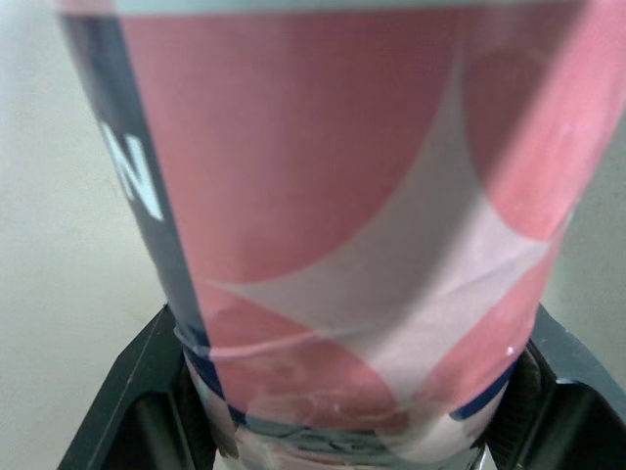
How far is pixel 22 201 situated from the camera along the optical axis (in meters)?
0.139

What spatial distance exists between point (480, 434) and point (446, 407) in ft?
0.049

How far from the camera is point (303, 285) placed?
49 mm

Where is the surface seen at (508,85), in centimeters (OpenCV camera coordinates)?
(2.3, -1.8, 4.5)

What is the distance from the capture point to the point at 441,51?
0.137ft

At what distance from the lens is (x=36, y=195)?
140 mm

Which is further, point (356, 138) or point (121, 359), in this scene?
point (121, 359)

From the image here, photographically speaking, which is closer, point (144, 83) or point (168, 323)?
point (144, 83)

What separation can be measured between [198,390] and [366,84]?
0.055m

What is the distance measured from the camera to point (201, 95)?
0.141ft

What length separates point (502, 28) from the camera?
0.140 ft

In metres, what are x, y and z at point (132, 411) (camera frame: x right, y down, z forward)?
(-0.028, 0.028, 0.059)

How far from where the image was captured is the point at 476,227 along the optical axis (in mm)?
51

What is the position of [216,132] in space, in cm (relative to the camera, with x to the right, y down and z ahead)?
(-1.1, -1.2, 4.4)

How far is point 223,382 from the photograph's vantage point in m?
0.057

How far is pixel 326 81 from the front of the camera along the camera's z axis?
41 millimetres

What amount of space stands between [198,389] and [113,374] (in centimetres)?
1.4

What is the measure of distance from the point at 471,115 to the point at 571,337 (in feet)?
0.150
